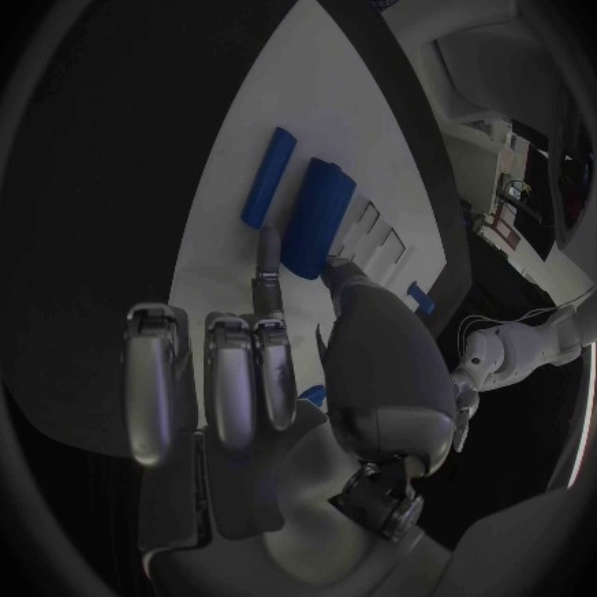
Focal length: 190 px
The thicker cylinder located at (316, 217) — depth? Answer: roughly 4.2 inches
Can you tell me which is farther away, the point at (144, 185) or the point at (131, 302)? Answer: the point at (131, 302)
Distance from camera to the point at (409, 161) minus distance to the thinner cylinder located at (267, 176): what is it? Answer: roughly 1.9 inches
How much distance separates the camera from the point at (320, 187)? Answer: roughly 4.0 inches
